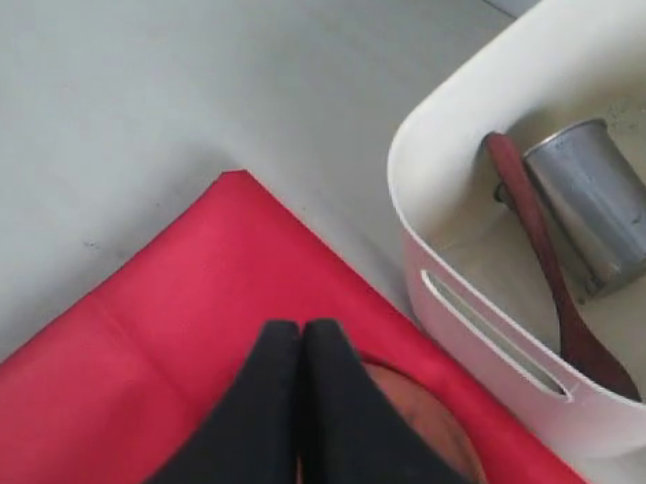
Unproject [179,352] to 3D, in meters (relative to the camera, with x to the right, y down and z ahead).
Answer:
(-0.089, 0.068, 0.423)

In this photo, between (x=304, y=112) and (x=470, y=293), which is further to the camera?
(x=304, y=112)

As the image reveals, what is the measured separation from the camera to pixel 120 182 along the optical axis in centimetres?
50.0

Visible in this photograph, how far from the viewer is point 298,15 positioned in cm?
55.9

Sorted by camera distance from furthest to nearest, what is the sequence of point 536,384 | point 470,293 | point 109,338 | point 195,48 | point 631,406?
point 195,48 → point 109,338 → point 536,384 → point 470,293 → point 631,406

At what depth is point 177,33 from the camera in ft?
1.856

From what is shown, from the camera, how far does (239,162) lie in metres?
0.495

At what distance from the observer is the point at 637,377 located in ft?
1.285

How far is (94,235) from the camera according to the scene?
48.1 cm

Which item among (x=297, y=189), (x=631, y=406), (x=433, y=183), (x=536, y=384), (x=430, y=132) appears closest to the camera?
(x=631, y=406)

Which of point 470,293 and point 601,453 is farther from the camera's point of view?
point 601,453

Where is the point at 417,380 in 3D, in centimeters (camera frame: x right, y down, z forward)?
(5.3, 7.7, 39.5)

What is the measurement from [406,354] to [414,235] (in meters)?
0.131

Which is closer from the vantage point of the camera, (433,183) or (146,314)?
(433,183)

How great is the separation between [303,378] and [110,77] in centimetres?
50.8

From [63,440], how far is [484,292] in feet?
0.867

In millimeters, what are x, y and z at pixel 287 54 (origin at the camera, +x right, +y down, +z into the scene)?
(-28, -153, 540)

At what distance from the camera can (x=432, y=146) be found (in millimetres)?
347

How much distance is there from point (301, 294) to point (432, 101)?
6.28 inches

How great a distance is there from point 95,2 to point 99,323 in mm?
322

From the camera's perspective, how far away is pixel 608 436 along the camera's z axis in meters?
0.317

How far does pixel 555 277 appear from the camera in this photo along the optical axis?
15.53 inches

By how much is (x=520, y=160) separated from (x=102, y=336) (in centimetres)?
27.6
